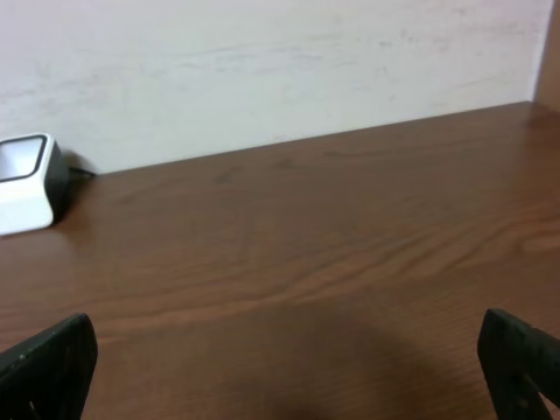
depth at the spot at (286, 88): 0.55 m
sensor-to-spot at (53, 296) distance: 0.36 m
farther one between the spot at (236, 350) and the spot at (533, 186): the spot at (533, 186)
